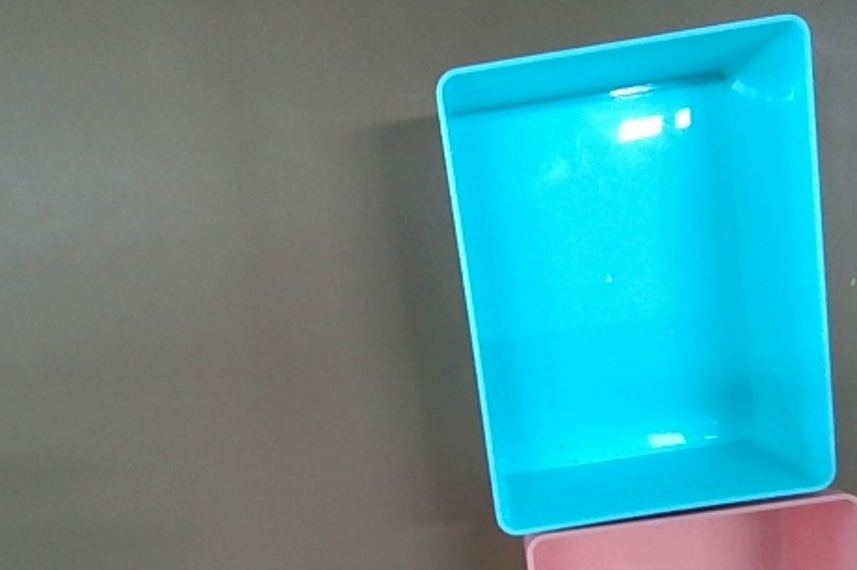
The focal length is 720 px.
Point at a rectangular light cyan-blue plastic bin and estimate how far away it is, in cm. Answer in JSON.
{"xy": [632, 177], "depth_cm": 56.4}
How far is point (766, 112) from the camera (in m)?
0.512
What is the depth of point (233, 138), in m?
0.563
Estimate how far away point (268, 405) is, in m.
0.595
